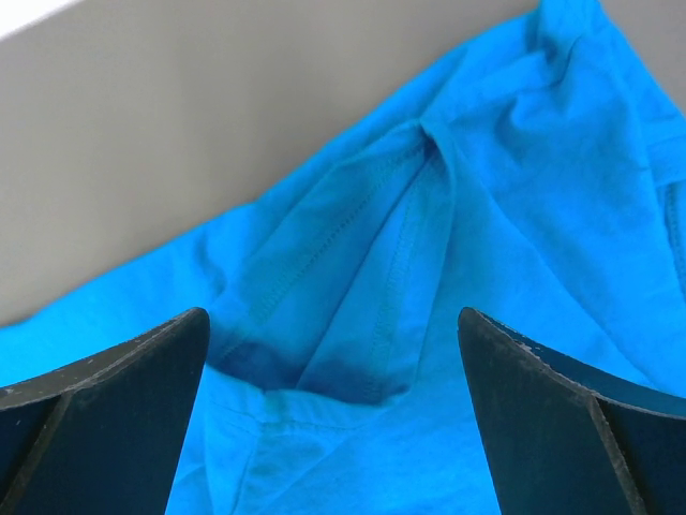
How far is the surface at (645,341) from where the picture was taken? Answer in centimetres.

15.3 centimetres

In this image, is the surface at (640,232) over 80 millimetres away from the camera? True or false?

true

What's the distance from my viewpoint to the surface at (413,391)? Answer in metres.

0.168 metres

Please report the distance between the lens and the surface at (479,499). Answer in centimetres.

16.4 centimetres

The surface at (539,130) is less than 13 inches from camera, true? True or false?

true

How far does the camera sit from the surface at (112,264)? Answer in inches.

7.7 inches

